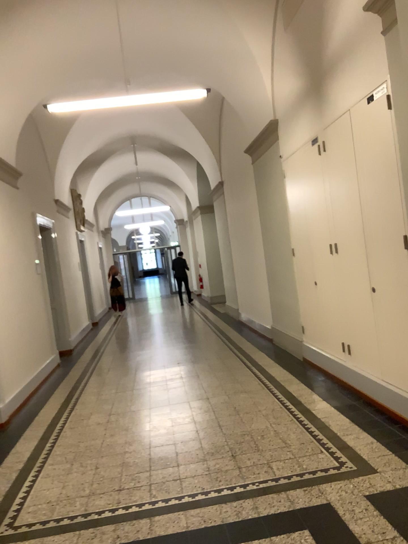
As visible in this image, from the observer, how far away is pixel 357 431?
3.43 meters

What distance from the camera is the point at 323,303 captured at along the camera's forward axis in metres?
4.90

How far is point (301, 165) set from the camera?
4996mm

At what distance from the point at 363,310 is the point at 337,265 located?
0.61 m

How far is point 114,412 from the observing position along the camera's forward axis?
4.59 m

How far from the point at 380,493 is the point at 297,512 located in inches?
19.8

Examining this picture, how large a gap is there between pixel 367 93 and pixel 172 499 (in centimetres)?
309

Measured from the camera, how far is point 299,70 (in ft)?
15.1

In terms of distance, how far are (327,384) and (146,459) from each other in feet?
6.75

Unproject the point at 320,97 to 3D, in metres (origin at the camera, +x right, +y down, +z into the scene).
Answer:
(1.08, -1.61, 4.27)

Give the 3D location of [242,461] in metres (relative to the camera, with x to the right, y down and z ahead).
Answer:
(0.26, 1.32, 3.19)

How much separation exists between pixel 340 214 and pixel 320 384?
1712mm

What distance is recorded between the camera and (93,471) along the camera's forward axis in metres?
3.31

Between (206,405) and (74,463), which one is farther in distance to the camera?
(206,405)

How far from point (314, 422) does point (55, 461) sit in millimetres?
2067

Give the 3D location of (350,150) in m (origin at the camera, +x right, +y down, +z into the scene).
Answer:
(1.21, -0.99, 3.80)

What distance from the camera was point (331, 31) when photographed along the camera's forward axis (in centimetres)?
387

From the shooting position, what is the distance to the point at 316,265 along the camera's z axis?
4949 millimetres

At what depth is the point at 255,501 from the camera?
2660mm
